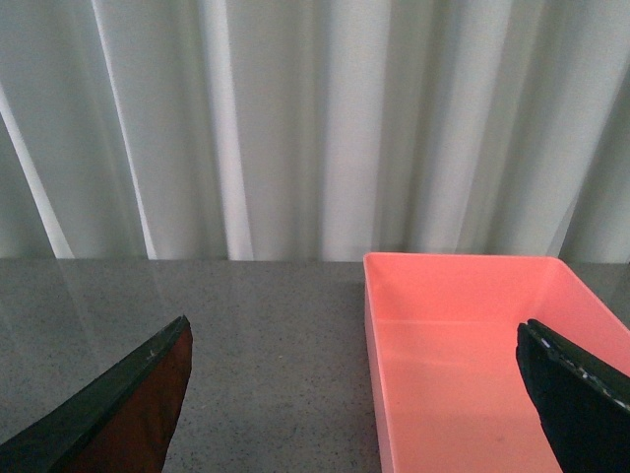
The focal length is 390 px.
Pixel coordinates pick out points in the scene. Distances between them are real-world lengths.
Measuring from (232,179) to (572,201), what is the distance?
531 mm

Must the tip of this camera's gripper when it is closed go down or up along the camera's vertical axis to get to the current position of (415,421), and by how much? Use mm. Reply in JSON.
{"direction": "down", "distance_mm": 167}

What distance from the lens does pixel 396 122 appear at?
23.09 inches

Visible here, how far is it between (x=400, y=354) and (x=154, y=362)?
0.452 meters

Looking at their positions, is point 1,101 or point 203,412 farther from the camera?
point 1,101

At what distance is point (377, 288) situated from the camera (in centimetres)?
52.2

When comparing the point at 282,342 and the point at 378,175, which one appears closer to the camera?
the point at 282,342

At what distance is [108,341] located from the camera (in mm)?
508

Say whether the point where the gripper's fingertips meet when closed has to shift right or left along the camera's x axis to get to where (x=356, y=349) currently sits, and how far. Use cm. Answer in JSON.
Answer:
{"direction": "right", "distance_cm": 4.5}

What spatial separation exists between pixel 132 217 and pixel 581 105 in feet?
2.354

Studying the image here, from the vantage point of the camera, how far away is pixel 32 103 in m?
0.548

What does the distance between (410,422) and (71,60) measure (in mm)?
650

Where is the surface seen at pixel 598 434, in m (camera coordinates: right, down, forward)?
(0.054, 0.037, 0.075)

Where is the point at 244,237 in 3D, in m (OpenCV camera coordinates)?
(-0.118, -0.006, 0.659)

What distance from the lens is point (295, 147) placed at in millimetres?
611

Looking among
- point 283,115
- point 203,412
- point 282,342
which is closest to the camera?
point 203,412

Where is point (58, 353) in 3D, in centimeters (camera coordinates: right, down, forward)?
(-32.3, 14.1, 48.9)

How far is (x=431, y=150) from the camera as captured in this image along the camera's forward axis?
0.605m

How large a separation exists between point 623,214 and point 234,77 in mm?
652

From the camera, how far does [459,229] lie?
64.3cm

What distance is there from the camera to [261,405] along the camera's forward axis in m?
0.422

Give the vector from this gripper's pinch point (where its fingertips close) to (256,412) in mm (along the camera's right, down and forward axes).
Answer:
(-70, 159, 314)

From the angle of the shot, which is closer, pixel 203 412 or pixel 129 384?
pixel 129 384

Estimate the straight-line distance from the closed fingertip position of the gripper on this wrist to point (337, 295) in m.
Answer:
0.502

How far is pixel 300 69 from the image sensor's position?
554mm

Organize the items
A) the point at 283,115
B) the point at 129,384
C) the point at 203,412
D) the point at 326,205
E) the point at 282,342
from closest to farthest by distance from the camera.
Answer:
the point at 129,384
the point at 203,412
the point at 282,342
the point at 283,115
the point at 326,205

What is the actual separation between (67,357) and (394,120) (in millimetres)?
542
